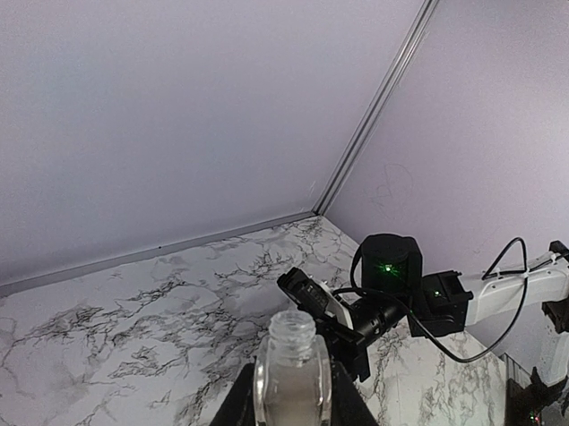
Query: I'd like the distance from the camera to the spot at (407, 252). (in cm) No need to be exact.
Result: ~31 centimeters.
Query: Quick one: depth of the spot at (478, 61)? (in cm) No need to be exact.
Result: ~61 centimeters.
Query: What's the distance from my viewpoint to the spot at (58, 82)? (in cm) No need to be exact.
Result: ~24 centimeters.
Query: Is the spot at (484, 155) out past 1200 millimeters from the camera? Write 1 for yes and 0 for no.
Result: 0
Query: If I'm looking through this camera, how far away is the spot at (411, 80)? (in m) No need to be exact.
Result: ~0.73 meters.
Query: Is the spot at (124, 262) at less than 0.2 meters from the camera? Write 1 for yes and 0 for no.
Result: 0
